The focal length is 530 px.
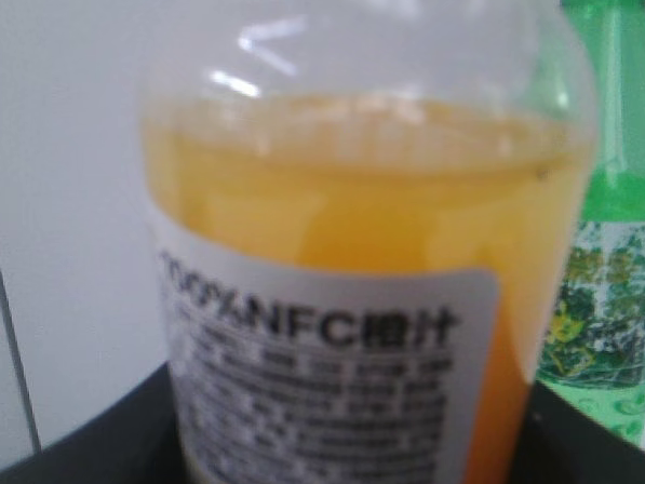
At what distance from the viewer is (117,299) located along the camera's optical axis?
0.284 metres

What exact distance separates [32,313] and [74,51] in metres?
0.132

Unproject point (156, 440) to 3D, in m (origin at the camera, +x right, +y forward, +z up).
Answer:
(-0.023, 0.075, -0.027)

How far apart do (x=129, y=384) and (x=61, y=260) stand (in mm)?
80

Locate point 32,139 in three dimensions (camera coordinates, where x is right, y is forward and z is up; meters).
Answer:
(-0.133, 0.247, 0.047)

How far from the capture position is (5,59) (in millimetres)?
234

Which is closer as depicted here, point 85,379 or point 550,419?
point 550,419

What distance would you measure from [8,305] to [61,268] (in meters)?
0.036

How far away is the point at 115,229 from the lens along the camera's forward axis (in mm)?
272

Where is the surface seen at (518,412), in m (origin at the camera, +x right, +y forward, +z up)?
(0.030, 0.082, -0.026)

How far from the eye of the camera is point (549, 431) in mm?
77

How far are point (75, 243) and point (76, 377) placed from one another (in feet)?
0.247

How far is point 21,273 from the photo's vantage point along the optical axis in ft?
0.881

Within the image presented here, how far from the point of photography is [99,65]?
0.244 m

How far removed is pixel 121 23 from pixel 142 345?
0.166 meters

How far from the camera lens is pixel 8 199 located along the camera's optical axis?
256 millimetres

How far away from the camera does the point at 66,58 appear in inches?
9.40

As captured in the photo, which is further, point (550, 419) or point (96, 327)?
point (96, 327)

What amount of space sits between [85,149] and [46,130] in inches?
0.71

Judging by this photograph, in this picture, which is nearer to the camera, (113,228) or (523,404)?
(523,404)

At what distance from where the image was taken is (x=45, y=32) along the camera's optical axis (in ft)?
0.766
